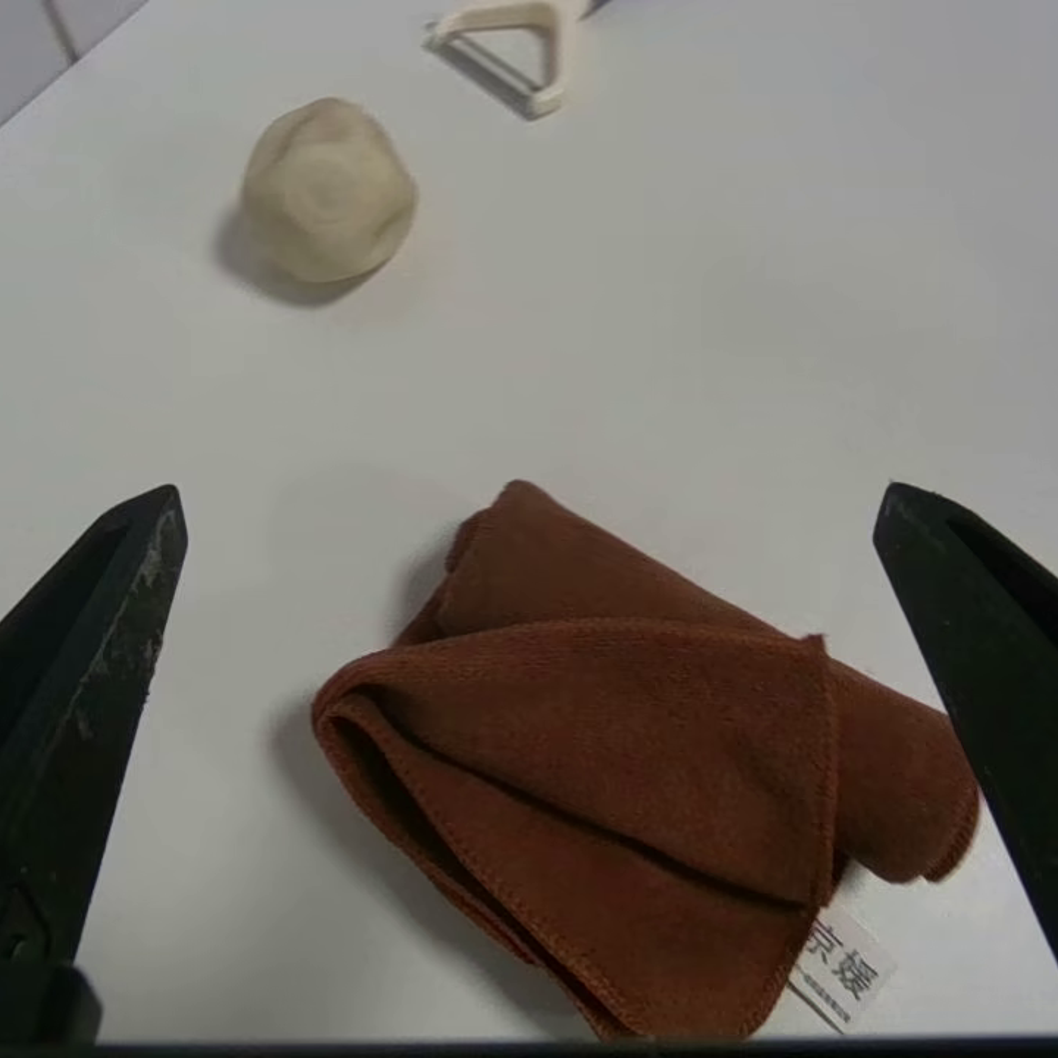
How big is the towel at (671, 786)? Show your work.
True size ≈ 14.2 cm
Edge pixels: (442, 581), (815, 914)
Size in the image = √((815 − 442)² + (914 − 581)²) = 500 px
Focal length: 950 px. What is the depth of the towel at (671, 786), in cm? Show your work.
Distance from the camera = focal length × true size ÷ size in the image = 950 × 14.2 ÷ 500 = 27.0 cm
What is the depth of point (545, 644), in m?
0.26
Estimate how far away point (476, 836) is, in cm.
26.2
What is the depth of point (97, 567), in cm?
10.3
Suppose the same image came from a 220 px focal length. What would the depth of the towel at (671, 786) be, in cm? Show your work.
Distance from the camera = focal length × true size ÷ size in the image = 220 × 14.2 ÷ 500 = 6.2 cm
